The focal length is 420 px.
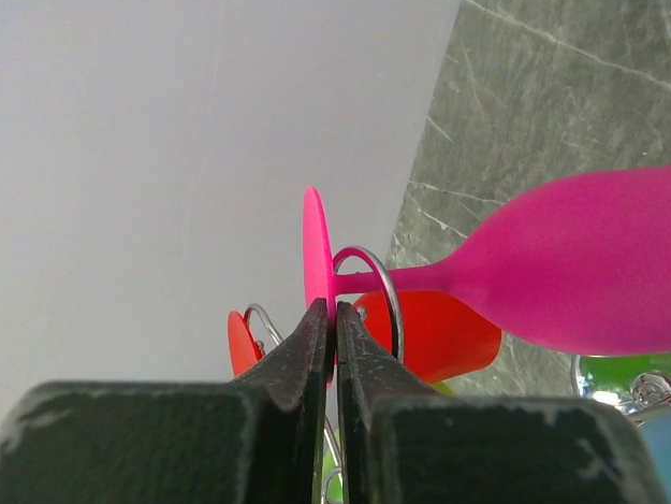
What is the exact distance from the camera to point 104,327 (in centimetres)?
49.4

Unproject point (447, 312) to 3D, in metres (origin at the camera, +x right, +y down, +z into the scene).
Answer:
(0.075, 0.040, 0.281)

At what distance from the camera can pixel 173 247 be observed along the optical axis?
49.5cm

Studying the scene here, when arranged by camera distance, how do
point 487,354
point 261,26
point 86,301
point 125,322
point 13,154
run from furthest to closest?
point 125,322 > point 86,301 > point 261,26 > point 13,154 > point 487,354

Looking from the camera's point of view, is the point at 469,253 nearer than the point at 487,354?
Yes

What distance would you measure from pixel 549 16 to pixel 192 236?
0.458 meters

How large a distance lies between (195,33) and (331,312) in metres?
0.389

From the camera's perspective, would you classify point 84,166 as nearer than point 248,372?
No

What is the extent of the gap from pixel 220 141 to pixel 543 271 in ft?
1.299

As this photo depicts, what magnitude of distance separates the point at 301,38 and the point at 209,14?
99 millimetres

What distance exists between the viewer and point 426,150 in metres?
0.586

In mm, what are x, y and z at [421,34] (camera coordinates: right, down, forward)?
(108, -273, 527)

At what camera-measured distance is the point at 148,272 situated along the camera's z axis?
1.617ft

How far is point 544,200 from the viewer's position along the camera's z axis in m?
0.167

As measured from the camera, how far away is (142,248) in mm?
477

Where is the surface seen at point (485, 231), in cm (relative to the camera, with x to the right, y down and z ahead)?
(6.1, -0.8, 16.9)

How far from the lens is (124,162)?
0.430 metres

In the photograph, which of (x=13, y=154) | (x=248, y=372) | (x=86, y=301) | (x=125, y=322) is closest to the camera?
(x=248, y=372)

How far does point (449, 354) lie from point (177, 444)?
270mm

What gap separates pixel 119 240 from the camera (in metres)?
0.461

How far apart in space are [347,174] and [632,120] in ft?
1.045

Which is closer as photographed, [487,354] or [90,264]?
[487,354]

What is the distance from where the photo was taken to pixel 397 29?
0.510 m
